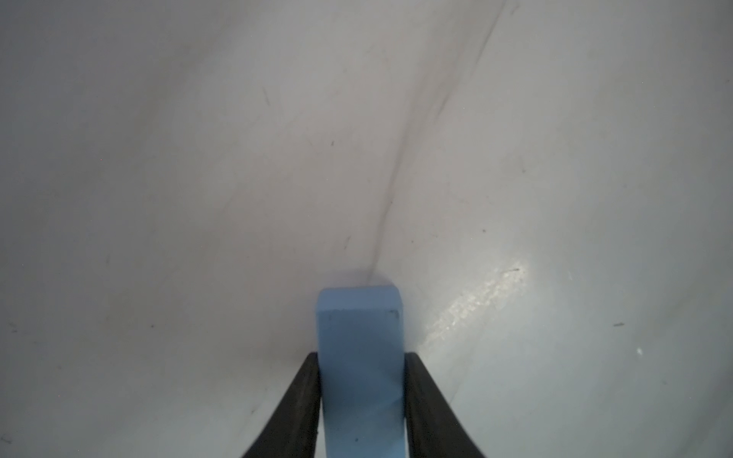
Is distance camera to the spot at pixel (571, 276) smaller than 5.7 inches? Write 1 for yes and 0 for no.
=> 1
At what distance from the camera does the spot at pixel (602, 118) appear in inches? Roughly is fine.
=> 3 inches
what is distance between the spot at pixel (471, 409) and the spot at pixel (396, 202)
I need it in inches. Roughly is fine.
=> 3 inches
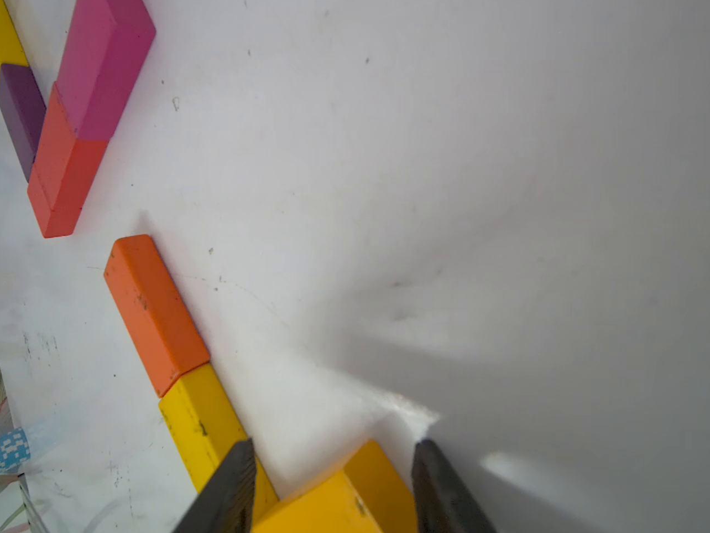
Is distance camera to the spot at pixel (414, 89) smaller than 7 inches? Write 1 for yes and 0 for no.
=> 1
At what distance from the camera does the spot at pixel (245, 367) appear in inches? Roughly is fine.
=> 5 inches
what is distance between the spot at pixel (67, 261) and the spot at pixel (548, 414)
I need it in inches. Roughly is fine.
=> 11 inches
